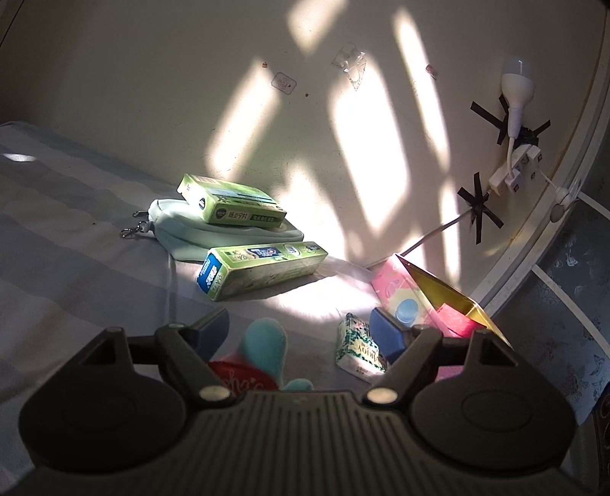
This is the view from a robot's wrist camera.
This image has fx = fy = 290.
(1) What's the z-distance of the spot at pixel x=355, y=138 from the camera? Tell me briefly.
Solution: Roughly 0.429 metres.
(2) Estimate the extra distance from the camera to the spot at pixel x=511, y=304 compared with the spot at pixel x=261, y=149. Tell me briefly.
Solution: Looks like 0.240 metres.
(3) distance camera the spot at pixel x=55, y=202
Answer in a sentence.
Solution: It's roughly 0.208 metres from the lens.
(4) What is the true 3D distance from the spot at pixel x=384, y=100 to the spot at pixel x=511, y=304? Answer in a sentence.
Solution: I'd say 0.684 metres.
(5) is the spot at pixel x=538, y=256 behind the spot at pixel x=384, y=100 depth-wise
Yes or no?
Solution: yes
(6) If I'm looking through this camera, how far away is the spot at pixel x=428, y=110? Tell me briefly.
Solution: Approximately 0.420 metres.
(7) Find the real distance, not the image one, between the spot at pixel x=261, y=149 and the spot at pixel x=55, y=202. Tell me briefly.
Solution: Close to 0.296 metres.
